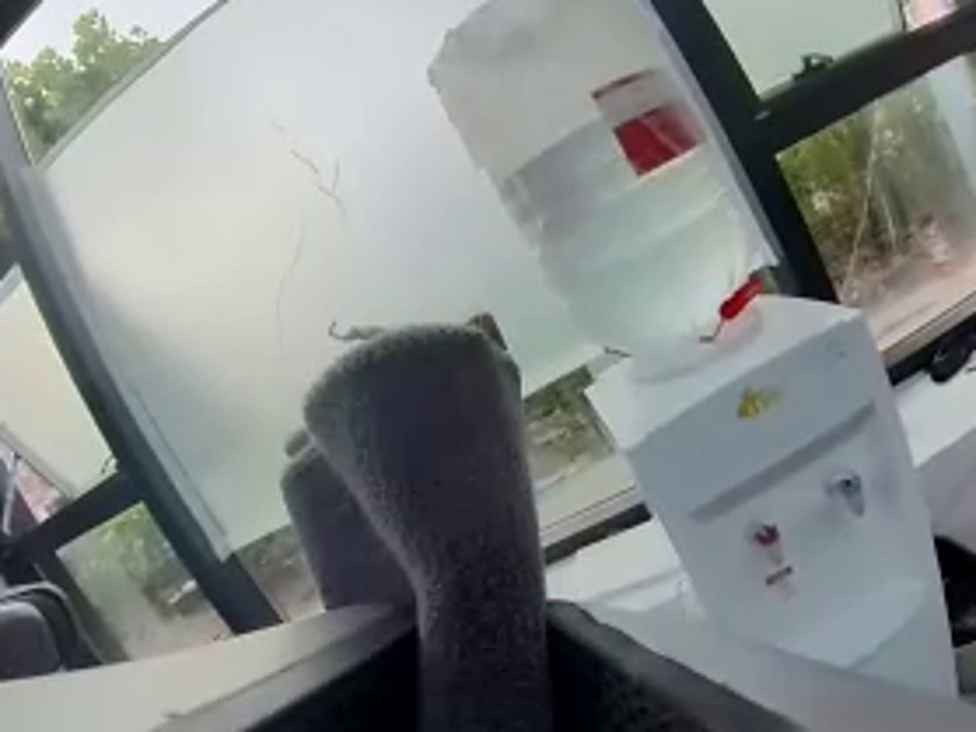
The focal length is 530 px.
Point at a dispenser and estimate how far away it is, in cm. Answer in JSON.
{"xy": [778, 481], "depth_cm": 54.9}
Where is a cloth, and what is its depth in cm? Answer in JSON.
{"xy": [453, 621], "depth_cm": 9.0}
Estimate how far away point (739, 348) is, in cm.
58.0
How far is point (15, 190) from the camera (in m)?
1.21
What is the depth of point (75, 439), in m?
1.45
